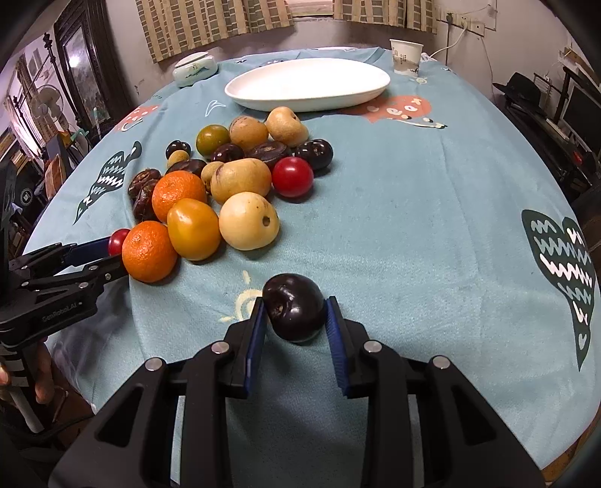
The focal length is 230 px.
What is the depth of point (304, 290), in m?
0.108
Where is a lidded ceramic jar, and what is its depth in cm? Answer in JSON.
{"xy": [195, 69], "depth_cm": 45.2}
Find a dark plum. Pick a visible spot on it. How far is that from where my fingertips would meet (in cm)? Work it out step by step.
Where the fingertips would meet: at (299, 308), depth ~ 12.9 cm
Dark plum: at (296, 300), depth ~ 10.5 cm
Forward = object depth - fingertip depth = 10.5 - 12.9 = -2.4 cm
Right of the fingertips ~ -0.1 cm
Down from the fingertips ~ -1.1 cm
Distance = sqrt(forward**2 + right**2 + down**2) = sqrt((-2.4)**2 + (-0.1)**2 + (-1.1)**2) = 2.6 cm
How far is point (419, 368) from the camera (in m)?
0.067
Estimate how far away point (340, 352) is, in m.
0.078
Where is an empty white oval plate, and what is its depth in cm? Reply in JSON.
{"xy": [308, 85], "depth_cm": 31.7}
